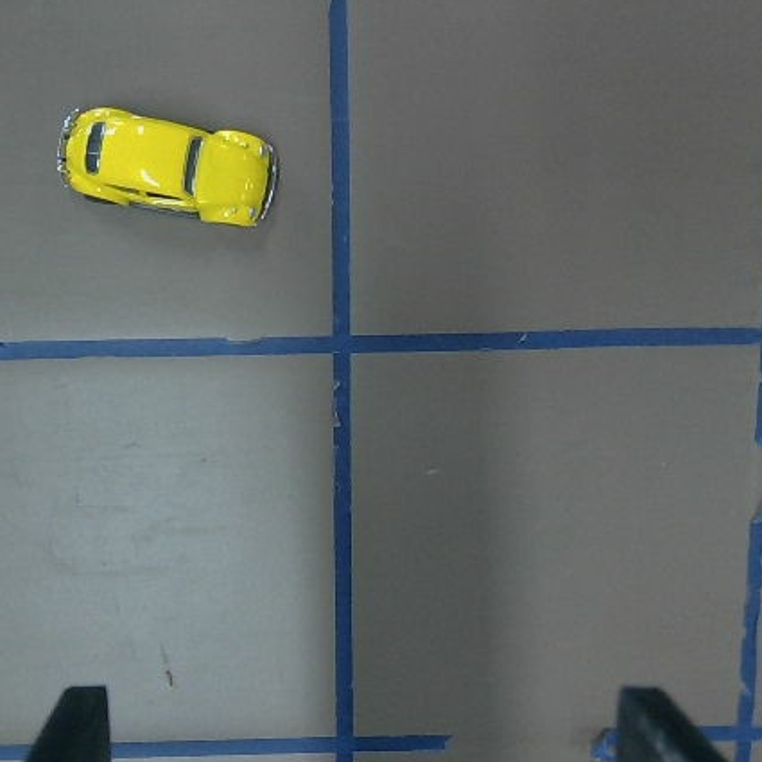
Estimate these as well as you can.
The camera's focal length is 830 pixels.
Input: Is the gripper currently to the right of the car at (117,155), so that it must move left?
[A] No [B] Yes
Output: B
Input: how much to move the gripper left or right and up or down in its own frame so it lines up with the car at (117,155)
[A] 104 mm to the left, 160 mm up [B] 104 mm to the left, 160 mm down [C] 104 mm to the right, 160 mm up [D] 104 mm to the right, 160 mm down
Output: A
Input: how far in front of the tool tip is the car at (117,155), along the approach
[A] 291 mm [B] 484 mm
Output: A
